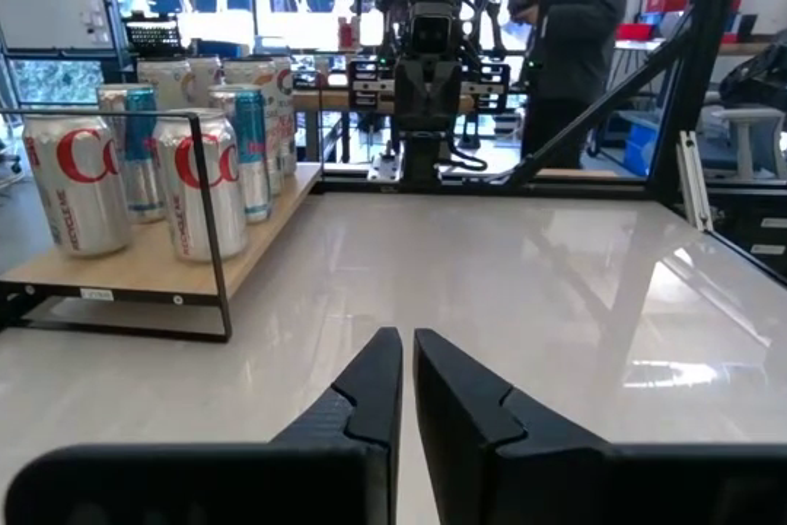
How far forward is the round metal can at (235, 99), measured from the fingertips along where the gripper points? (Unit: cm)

Roughly 37.3 centimeters.

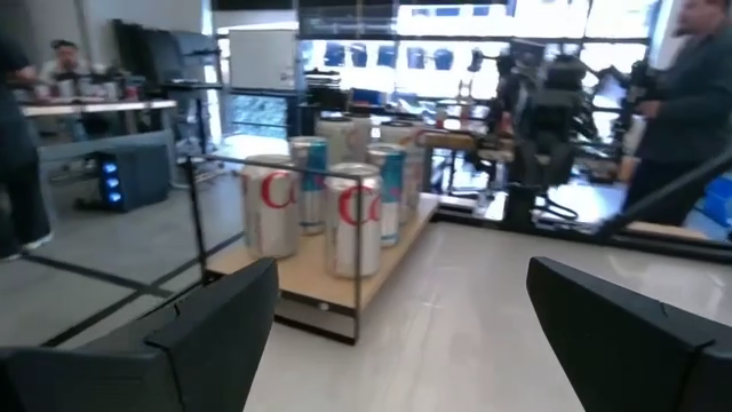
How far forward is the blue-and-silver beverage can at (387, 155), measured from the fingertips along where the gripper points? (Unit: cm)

Roughly 36.8 centimeters.

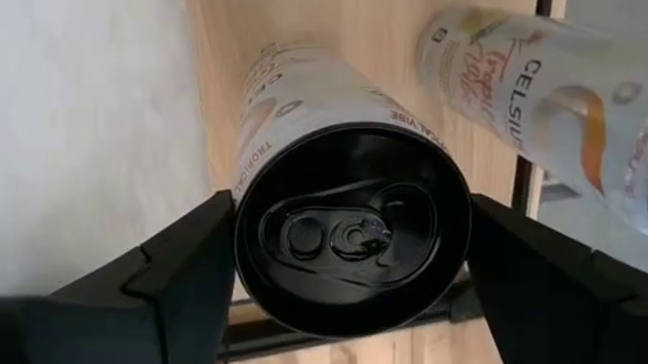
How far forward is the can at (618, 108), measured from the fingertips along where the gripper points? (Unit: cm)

Roughly 2.4 centimeters.

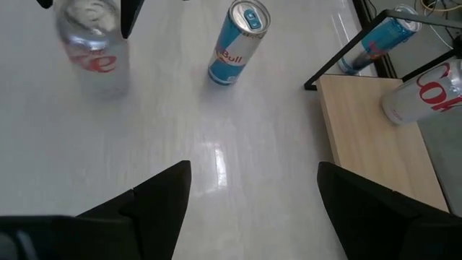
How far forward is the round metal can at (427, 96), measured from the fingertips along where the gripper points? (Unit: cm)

Roughly 24.8 centimeters.

